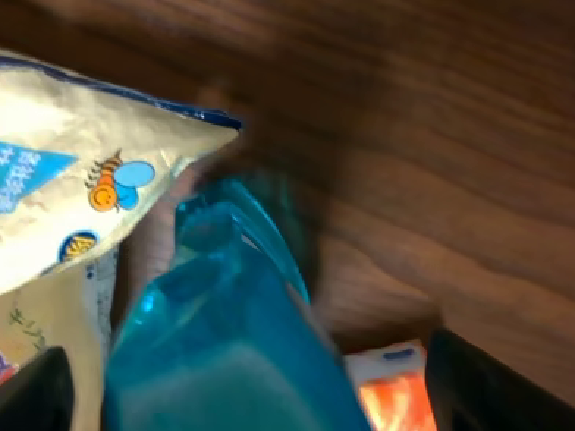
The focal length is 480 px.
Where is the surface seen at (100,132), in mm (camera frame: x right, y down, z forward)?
(-52, -23, 126)

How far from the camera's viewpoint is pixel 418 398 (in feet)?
0.600

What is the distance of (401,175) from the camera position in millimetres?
194

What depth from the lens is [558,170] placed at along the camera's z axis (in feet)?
0.662

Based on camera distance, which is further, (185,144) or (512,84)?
(512,84)

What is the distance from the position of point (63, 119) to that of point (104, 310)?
8.4cm

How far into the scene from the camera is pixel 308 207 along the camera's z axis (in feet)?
0.628

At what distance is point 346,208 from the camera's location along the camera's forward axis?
0.194 metres

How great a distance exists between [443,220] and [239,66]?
0.102 meters

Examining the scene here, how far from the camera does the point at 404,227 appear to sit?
19.8 cm

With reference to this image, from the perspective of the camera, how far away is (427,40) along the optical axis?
18.5 centimetres

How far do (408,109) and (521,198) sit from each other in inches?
2.35

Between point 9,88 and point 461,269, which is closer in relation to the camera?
point 9,88

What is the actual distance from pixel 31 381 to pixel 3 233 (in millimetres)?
51

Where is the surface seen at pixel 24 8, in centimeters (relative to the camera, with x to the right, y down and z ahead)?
(-9.7, -7.7, 16.4)

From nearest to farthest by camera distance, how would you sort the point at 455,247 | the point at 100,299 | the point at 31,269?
the point at 31,269
the point at 100,299
the point at 455,247

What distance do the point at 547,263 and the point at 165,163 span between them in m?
0.165

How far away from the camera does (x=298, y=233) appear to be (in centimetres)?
19.3

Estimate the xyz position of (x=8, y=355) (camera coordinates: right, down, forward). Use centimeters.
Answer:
(-7.1, 3.6, 11.5)

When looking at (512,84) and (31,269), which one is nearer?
(31,269)

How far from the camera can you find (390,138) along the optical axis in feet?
0.625

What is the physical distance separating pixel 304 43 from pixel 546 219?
0.398 feet

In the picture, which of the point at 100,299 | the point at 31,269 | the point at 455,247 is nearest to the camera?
the point at 31,269
